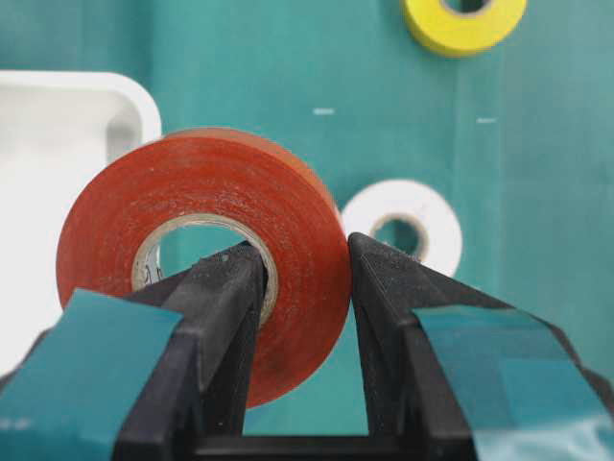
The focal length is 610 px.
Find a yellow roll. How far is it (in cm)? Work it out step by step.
Pixel: (455, 34)
Edge pixels: (410, 28), (512, 28)
Span in the image = 512 - 410 = 102 px
Physical span ≈ 6.1 cm
Distance = focal length · physical span / span in the image = 610 · 6.1 / 102 = 36.5 cm
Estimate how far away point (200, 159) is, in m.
0.139
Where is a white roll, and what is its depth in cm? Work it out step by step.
Pixel: (408, 201)
Edge pixels: (353, 197), (462, 240)
Span in the image = √((462 - 353)² + (240 - 197)²) = 117 px
Physical span ≈ 7.1 cm
Distance = focal length · physical span / span in the image = 610 · 7.1 / 117 = 37.0 cm
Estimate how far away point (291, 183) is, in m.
0.141
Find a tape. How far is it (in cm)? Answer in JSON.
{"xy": [228, 178], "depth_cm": 14.0}
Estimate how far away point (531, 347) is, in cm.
8.1
